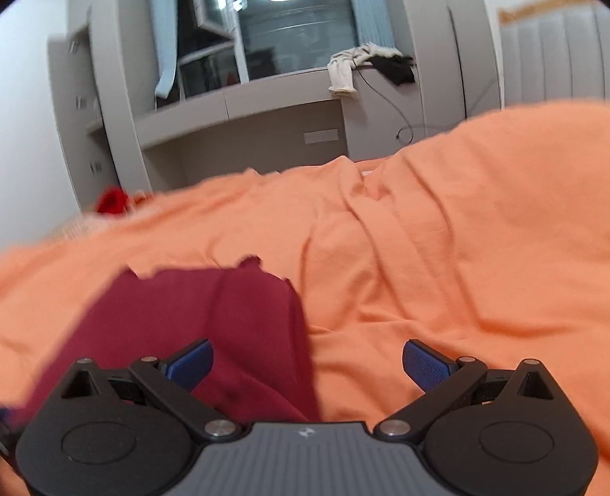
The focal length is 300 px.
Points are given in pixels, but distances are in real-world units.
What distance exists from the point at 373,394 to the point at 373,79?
1698 millimetres

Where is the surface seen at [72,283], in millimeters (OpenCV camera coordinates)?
(-436, 56, 429)

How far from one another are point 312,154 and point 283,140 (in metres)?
0.246

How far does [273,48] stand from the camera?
210.6 centimetres

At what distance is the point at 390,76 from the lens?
142.5 centimetres

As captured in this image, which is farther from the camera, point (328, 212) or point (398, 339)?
point (328, 212)

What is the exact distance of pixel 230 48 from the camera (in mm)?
2039

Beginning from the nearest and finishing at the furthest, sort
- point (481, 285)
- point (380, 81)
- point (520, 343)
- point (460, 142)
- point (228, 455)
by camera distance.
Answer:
1. point (228, 455)
2. point (520, 343)
3. point (481, 285)
4. point (460, 142)
5. point (380, 81)

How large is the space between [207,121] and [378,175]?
154.8cm

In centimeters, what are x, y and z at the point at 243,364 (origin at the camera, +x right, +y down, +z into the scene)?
(-4.0, 7.4, 17.8)

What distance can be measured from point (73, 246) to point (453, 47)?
6.558ft

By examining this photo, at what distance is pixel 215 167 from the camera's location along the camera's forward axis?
7.545ft

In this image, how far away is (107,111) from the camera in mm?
1638

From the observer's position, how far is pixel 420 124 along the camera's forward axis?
1539mm

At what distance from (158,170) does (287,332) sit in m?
2.179

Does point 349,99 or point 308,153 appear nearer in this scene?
point 349,99

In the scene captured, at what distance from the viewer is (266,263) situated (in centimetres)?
33.4

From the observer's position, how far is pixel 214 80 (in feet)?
7.244

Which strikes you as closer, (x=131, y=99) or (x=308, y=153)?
(x=131, y=99)

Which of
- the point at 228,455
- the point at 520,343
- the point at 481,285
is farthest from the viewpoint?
the point at 481,285

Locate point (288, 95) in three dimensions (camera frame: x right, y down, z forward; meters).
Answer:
(-0.094, -0.889, 1.565)

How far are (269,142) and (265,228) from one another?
1941mm

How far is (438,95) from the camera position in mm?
1448
